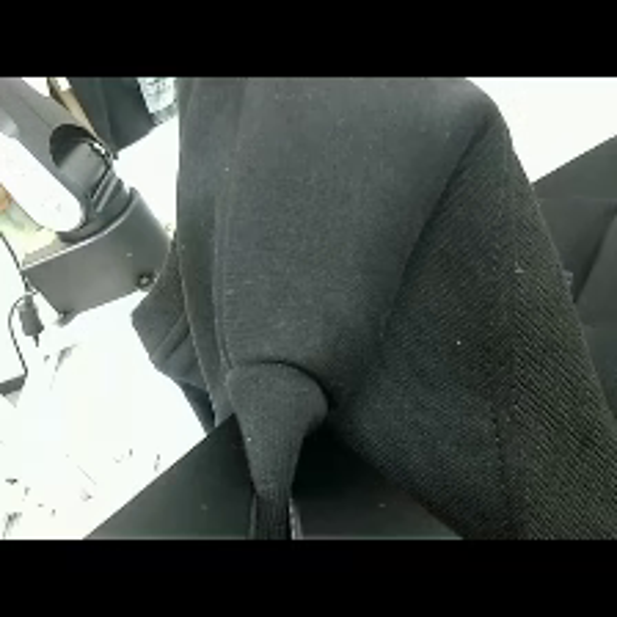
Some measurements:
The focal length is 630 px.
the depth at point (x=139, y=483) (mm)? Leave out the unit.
467

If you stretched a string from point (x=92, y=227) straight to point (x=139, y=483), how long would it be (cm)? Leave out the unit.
28.5

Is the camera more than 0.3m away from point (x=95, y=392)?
Yes.

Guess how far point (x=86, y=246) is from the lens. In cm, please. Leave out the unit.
63.5

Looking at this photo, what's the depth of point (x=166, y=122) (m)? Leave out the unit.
1.123

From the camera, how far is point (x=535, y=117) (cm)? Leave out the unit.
56.5

